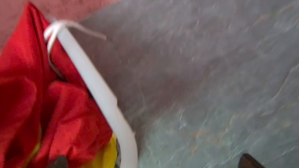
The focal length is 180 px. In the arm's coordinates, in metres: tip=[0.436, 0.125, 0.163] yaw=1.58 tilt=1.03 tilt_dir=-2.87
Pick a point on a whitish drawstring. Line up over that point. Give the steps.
Whitish drawstring: at (54, 29)
Going straight down, the gripper lands at: (195, 166)
Gap right in the image ≈ -0.142 m
Gap up in the image ≈ 0.150 m
Image right, in the arm's axes = (cos(yaw), sin(yaw)) = (cos(1.58), sin(1.58)) = (-0.009, 1.000)
Image up, in the arm's axes = (-sin(yaw), cos(yaw)) = (-1.000, -0.009)
Move = gap right * image right + gap up * image up = -0.142 * (-0.009, 1.000) + 0.150 * (-1.000, -0.009) = (-0.149, -0.143) m
Target = tip + move = (0.436, 0.125) + (-0.149, -0.143) = (0.287, -0.018) m
Length of the move = sqrt((-0.149)^2 + (-0.143)^2) = 0.207 m
Already lined up (within 0.02 m)? 0.207 >= 0.02, so no
